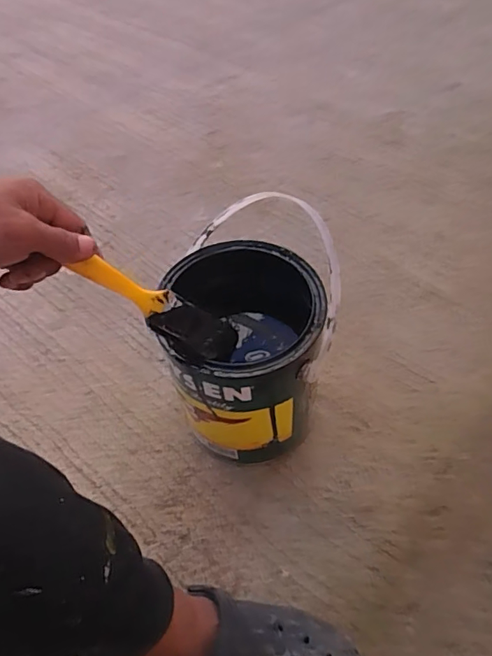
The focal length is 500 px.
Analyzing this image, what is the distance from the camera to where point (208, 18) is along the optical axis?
1225 millimetres

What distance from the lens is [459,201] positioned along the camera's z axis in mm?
830

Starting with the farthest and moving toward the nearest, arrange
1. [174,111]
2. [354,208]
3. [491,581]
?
[174,111] > [354,208] > [491,581]

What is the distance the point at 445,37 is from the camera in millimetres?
1119

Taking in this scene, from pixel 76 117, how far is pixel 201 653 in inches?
39.15

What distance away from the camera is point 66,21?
127.4 centimetres

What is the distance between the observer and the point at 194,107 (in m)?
1.021

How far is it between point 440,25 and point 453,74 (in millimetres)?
199

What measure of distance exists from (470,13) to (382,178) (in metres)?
0.626

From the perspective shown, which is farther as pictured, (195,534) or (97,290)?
(97,290)

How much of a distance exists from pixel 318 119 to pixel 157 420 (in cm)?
68.0

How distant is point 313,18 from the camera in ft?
3.980

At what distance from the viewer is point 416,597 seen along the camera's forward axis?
0.513 metres

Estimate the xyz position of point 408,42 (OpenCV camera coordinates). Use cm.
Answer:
(36.4, -64.2, 111.8)

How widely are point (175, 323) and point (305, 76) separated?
2.785ft

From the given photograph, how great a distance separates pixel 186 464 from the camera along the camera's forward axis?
59.8 centimetres

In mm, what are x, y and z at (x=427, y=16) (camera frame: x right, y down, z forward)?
(431, -737, 1178)

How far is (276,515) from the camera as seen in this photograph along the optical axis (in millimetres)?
557

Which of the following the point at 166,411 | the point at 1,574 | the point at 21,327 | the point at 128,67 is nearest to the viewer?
the point at 1,574

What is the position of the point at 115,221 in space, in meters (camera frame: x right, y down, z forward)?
(-0.223, -0.183, 0.851)

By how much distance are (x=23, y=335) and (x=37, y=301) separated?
0.201ft

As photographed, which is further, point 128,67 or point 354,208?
point 128,67

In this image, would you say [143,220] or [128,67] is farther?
[128,67]
